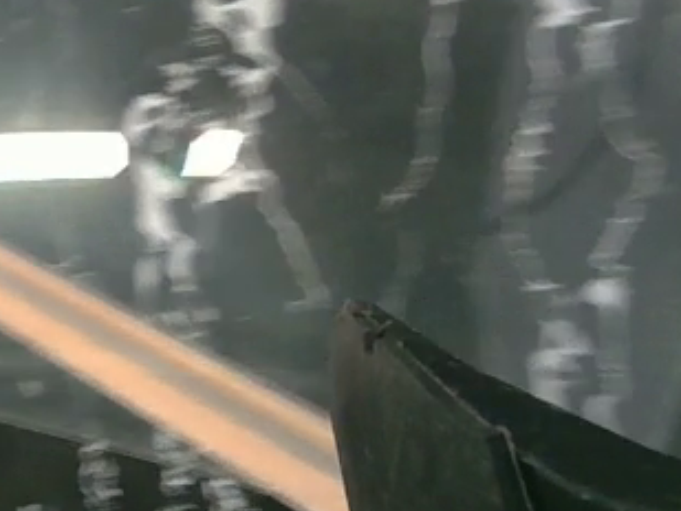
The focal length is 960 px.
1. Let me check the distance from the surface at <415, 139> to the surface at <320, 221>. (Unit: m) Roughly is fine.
About 0.04 m
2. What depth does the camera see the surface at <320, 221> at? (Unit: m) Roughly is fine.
About 0.28 m
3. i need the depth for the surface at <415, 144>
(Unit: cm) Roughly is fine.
About 27 cm
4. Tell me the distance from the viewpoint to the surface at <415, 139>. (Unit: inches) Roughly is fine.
About 10 in
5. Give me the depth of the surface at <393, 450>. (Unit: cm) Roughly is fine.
About 12 cm
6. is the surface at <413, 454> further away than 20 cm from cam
No
